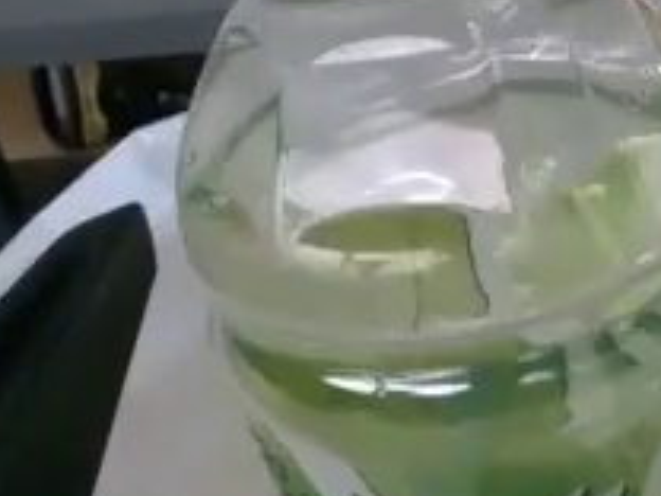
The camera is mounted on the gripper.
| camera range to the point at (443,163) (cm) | 9.7 |
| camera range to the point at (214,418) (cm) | 20.9 |
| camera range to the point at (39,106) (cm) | 61.9 |
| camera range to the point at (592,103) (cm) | 9.8 |
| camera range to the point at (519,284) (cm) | 9.7 |
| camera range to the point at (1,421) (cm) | 9.4 |
